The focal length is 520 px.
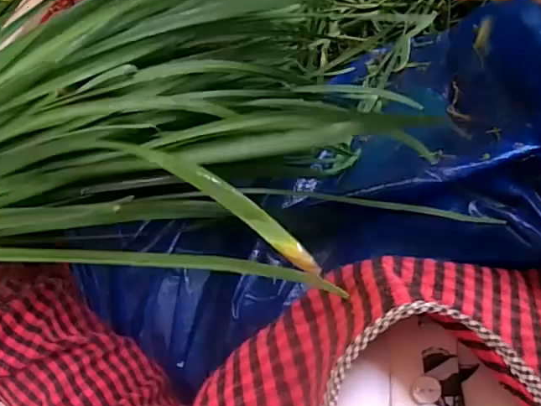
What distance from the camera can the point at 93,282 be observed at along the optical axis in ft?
1.217

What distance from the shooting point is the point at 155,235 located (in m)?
0.379

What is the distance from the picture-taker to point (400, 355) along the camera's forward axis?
210 millimetres

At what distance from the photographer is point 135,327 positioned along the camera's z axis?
379 mm
